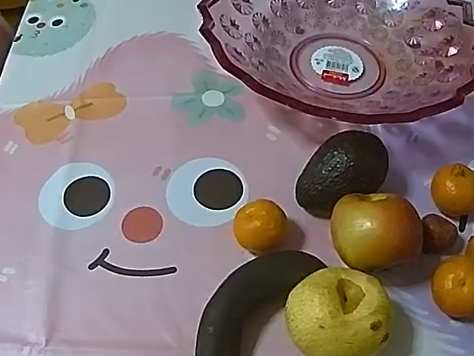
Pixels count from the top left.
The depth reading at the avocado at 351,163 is 40.7 centimetres.
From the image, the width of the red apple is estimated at 6.7 centimetres.
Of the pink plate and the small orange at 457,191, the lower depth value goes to the small orange.
